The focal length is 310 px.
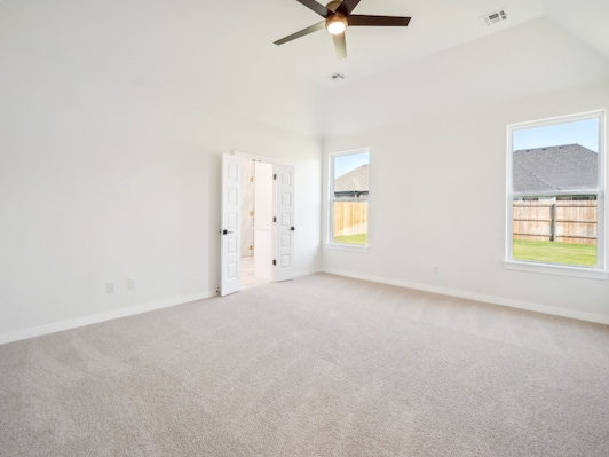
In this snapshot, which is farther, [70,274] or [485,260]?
[485,260]

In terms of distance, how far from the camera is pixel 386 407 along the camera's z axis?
84.3 inches

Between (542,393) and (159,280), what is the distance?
13.2 ft

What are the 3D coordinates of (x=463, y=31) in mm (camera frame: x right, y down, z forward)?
(1823, -2281, 3504)

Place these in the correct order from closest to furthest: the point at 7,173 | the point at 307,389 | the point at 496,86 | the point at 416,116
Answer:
1. the point at 307,389
2. the point at 7,173
3. the point at 496,86
4. the point at 416,116

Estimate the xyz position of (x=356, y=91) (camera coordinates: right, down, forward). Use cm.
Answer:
(86, -231, 506)

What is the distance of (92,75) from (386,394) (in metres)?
4.30

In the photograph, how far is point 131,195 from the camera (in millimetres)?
3703

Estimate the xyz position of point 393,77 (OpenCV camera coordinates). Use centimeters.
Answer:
(132, -227, 454)

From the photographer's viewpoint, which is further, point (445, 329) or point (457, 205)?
point (457, 205)

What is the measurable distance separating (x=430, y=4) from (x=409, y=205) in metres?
2.98

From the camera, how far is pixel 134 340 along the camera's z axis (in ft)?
10.00

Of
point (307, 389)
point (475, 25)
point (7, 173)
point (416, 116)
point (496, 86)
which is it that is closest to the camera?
point (307, 389)

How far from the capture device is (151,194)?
389 centimetres

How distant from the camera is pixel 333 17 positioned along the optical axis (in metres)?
2.67

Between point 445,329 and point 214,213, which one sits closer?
point 445,329

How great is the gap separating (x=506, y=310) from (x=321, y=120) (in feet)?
14.1

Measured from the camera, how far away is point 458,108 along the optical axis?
4.66 meters

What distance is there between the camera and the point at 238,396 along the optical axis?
7.25 feet

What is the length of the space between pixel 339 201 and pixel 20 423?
5479 mm

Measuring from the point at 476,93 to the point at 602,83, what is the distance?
4.19 ft

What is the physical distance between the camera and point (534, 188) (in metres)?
4.26

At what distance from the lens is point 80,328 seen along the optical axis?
130 inches
